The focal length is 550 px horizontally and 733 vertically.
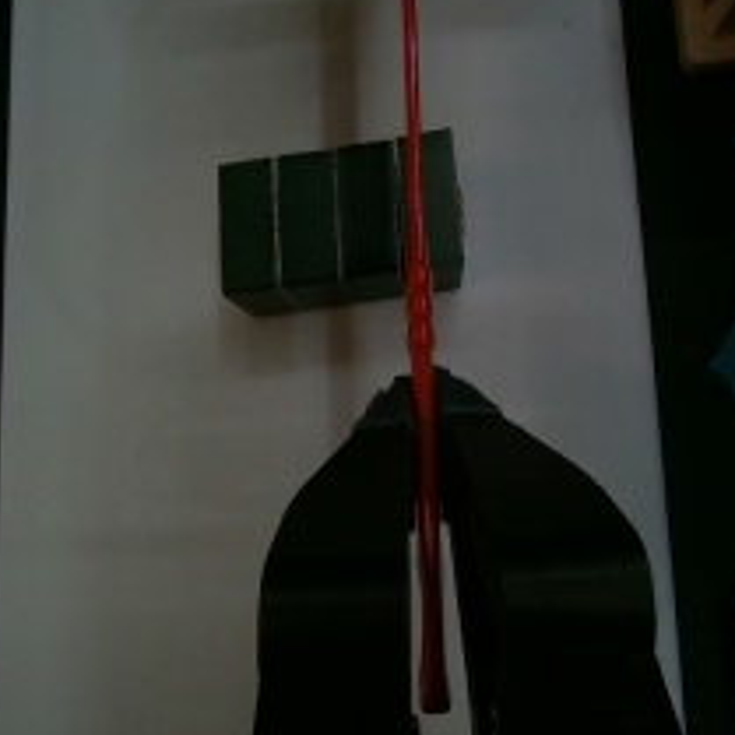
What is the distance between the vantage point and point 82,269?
246 millimetres

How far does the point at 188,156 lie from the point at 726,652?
0.874ft

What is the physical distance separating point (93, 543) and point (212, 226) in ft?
0.364

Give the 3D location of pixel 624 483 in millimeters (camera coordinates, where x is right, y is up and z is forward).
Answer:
(102, -34, 212)

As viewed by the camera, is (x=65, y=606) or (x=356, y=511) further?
(x=65, y=606)

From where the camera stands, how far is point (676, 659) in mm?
205

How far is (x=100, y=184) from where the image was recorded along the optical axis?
24.8cm

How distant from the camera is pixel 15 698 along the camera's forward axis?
233 mm

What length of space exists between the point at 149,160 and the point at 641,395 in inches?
8.78

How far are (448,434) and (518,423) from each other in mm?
120

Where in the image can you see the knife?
[413, 107]

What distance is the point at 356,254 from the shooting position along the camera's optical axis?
0.640 ft

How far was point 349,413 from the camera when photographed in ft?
0.747

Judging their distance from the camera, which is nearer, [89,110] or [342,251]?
[342,251]

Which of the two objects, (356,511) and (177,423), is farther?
(177,423)

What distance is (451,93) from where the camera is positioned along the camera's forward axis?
233mm

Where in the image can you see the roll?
(311, 223)

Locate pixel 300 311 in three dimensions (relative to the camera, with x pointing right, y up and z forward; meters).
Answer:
(-0.028, 0.018, 0.233)

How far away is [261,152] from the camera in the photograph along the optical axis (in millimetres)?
241
